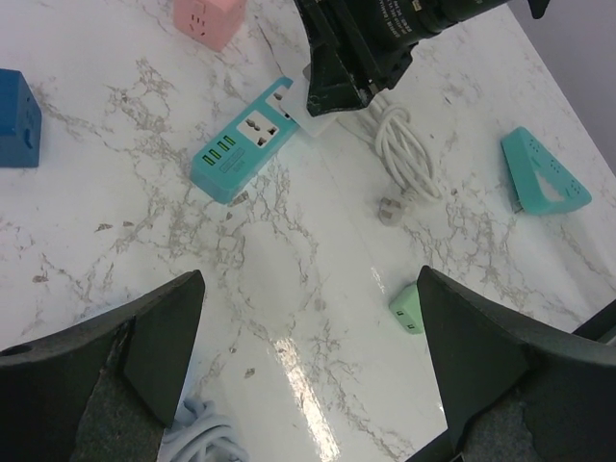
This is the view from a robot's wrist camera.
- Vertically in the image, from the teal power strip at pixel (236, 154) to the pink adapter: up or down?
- up
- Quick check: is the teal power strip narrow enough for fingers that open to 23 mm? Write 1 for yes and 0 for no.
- 0
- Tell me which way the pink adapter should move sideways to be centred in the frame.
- right
